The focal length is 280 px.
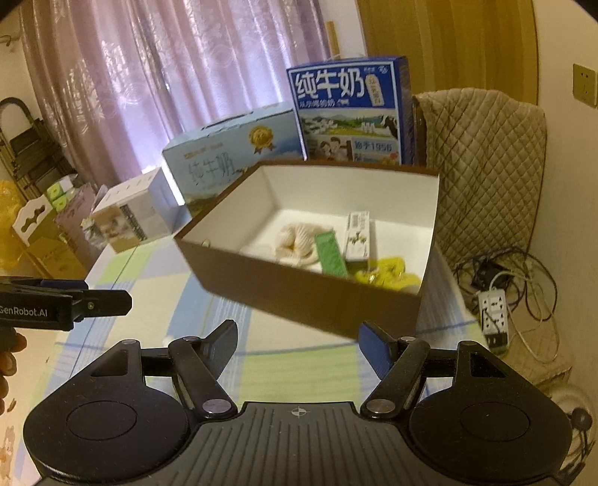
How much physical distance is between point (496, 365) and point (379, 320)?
216mm

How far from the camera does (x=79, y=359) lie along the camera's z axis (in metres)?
0.392

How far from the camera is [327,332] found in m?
0.352

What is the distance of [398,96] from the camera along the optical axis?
395 mm

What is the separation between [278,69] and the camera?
113.4 centimetres

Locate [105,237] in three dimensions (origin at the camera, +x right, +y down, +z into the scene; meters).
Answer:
(-0.486, -0.053, 0.584)

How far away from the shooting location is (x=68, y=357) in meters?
0.397

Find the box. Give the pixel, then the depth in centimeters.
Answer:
(299, 295), 31.7 centimeters

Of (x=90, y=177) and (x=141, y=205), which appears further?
(x=90, y=177)

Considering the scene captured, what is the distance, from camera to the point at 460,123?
0.508m

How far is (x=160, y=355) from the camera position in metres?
0.083

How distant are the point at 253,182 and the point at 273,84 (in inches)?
38.66

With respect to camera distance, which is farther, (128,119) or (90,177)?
(90,177)

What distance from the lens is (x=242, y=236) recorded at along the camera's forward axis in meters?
0.518

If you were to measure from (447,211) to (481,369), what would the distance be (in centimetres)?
65.2

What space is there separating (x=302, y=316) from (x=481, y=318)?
48.1cm

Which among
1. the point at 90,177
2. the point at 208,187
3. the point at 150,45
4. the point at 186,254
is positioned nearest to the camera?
the point at 186,254

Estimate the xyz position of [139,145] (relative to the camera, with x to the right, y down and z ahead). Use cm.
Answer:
(-93.9, -66.4, 135.9)
